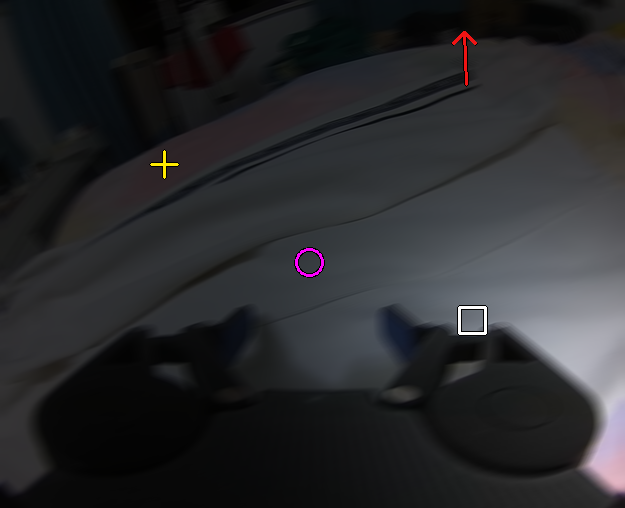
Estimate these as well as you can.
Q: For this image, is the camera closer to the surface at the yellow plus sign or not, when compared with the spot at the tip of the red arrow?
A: yep
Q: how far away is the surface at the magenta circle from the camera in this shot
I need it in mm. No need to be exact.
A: around 191 millimetres
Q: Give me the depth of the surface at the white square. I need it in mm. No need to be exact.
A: around 136 millimetres
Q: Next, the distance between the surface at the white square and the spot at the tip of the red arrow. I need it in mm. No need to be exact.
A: around 1548 millimetres
